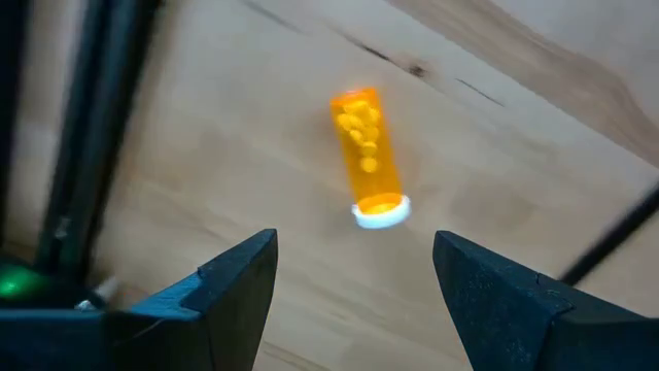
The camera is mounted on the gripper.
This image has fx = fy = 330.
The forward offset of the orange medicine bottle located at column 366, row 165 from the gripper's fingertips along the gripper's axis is 6 centimetres.
